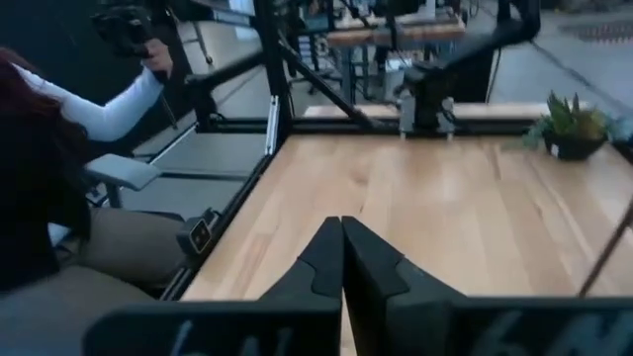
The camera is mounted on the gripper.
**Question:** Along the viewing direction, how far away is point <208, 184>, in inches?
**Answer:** Roughly 81.1 in.

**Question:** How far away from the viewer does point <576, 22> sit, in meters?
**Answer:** It's roughly 3.827 m from the lens.

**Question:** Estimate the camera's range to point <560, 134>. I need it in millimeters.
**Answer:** 610 mm, roughly.

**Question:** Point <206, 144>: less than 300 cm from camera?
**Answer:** Yep

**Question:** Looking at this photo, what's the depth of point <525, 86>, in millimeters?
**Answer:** I'd estimate 2640 mm.

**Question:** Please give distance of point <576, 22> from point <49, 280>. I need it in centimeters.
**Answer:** Looks like 527.2 cm.

